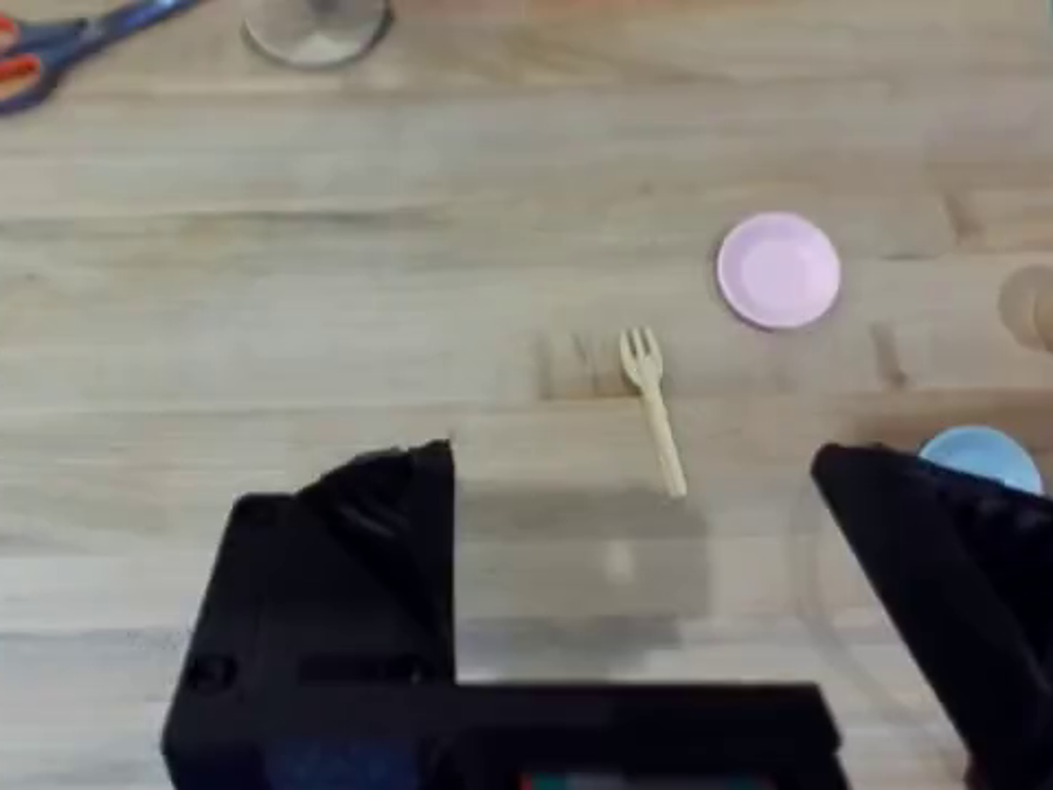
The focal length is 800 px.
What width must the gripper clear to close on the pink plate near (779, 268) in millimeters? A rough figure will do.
Approximately 81mm
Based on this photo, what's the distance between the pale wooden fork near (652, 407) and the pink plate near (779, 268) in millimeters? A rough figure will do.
Approximately 127mm
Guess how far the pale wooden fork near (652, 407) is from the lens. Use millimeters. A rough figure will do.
Approximately 513mm
